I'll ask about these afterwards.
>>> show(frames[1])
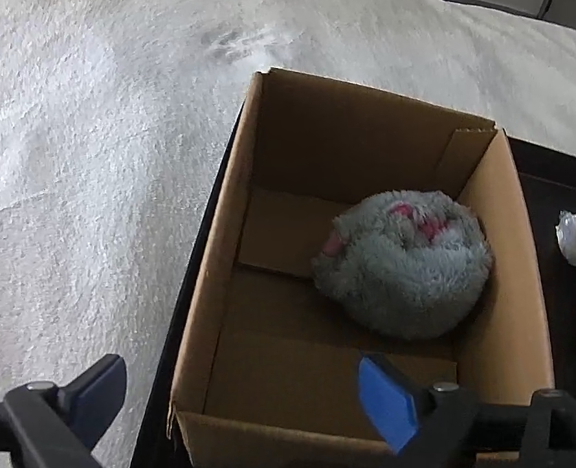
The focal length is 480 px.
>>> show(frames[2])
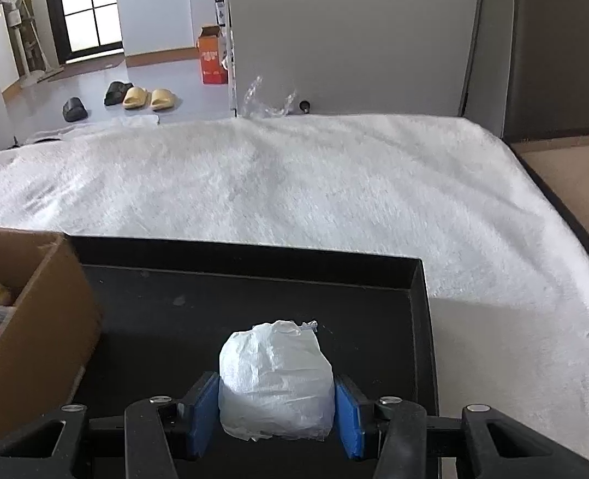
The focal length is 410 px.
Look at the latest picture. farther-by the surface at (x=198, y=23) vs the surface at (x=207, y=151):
1590 millimeters
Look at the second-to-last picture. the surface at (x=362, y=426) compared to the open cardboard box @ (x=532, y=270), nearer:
the open cardboard box @ (x=532, y=270)
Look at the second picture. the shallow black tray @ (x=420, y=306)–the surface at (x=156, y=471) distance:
225 millimeters
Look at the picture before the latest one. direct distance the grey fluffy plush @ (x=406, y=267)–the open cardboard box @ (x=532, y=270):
58 millimeters
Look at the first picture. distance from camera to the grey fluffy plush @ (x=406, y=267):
214 millimeters
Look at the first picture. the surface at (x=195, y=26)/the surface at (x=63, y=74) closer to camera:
the surface at (x=63, y=74)
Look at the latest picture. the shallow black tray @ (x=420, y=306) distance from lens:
257 millimeters
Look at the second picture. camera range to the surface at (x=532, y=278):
305 millimeters
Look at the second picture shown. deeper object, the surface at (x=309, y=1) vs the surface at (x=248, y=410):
the surface at (x=309, y=1)
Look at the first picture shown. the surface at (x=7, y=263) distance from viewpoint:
260 millimeters
